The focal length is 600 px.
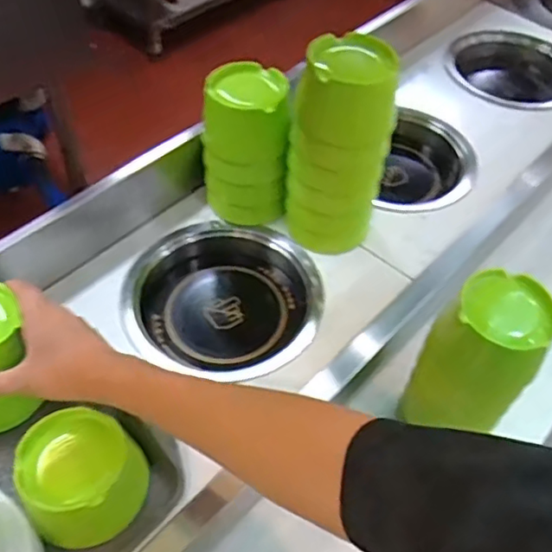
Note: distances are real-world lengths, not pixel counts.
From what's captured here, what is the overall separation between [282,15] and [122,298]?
1750 mm

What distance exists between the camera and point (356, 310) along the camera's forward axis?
0.731 m

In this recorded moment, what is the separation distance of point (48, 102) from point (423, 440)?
1662mm

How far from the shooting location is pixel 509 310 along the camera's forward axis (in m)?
0.567

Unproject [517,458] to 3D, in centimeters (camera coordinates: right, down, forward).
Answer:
(12.4, 9.3, 30.5)

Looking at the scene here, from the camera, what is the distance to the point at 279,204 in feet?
2.493

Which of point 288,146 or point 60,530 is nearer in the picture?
point 60,530

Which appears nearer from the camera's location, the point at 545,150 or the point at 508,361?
the point at 508,361

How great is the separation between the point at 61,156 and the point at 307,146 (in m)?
1.364

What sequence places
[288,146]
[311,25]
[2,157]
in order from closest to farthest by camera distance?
[288,146], [2,157], [311,25]

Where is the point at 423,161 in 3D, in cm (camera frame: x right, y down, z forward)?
(22.4, -17.4, 91.5)

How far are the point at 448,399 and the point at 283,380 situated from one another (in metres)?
0.175

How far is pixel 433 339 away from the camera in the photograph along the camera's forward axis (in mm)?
617

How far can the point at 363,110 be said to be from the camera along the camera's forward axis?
23.33 inches

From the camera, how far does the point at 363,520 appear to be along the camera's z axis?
344 millimetres

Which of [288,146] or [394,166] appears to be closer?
[288,146]

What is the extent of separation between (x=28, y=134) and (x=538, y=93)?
4.518ft

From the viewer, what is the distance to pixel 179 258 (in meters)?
0.713

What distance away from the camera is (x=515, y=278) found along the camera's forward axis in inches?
22.72

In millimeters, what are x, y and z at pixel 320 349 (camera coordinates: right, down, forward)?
(51, 85, 693)

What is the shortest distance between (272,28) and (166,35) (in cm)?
46.7

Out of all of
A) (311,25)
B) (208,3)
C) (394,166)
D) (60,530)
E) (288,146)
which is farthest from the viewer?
(208,3)

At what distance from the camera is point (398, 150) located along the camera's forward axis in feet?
3.090
